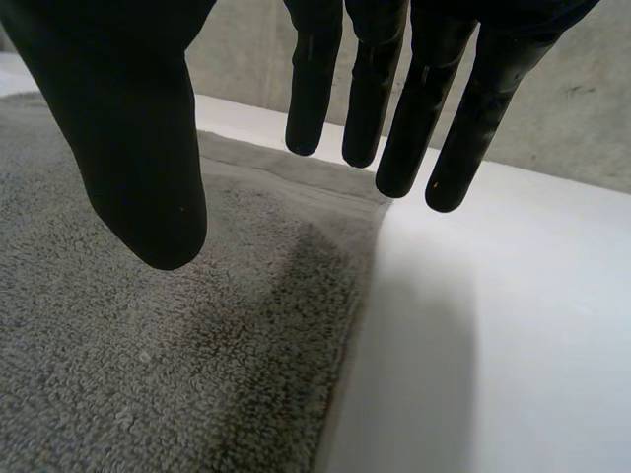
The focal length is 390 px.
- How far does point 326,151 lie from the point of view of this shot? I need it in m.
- I'd estimate 0.482 metres.
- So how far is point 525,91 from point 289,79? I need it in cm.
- About 32.7 centimetres.
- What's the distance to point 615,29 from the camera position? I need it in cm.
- Around 43.9 centimetres.
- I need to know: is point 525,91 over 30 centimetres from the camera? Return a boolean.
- True
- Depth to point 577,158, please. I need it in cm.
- Its depth is about 49.9 centimetres.
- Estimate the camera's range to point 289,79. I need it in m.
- Point 289,79 sits about 0.589 metres away.
